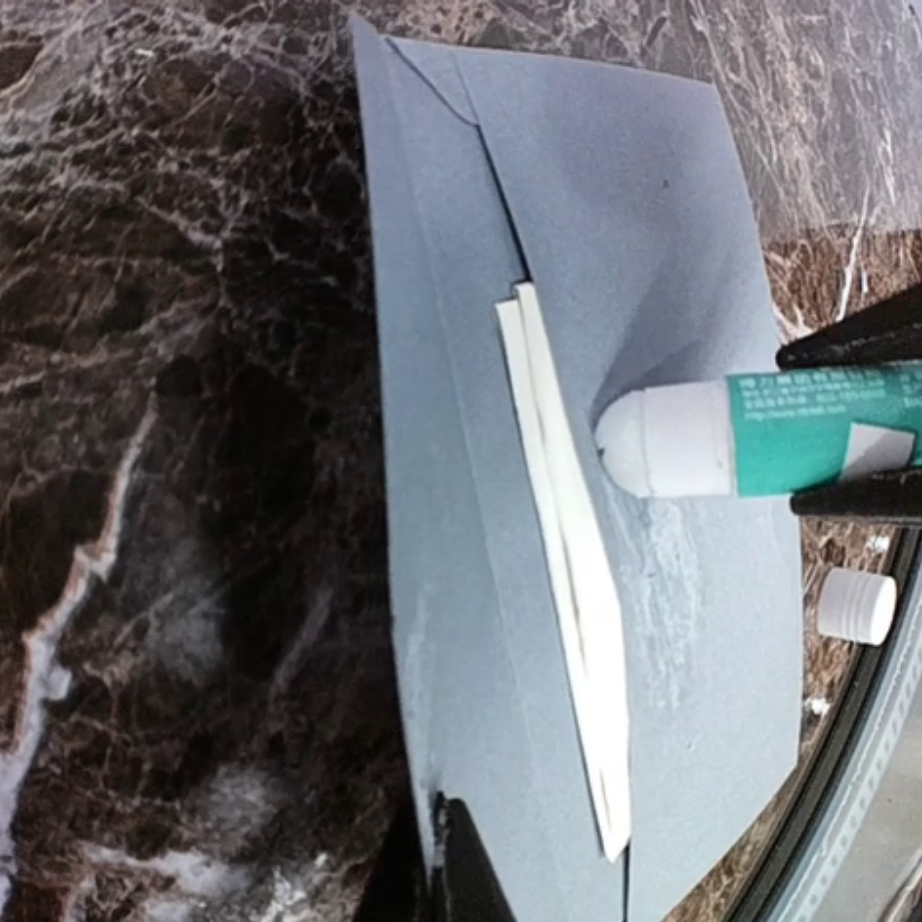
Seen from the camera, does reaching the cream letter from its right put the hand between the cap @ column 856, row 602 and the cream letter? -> Yes.
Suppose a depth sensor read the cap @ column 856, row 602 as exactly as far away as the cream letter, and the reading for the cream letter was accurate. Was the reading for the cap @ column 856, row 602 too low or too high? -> Too low.
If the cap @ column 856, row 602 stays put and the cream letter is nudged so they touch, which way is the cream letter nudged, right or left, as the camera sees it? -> Right.
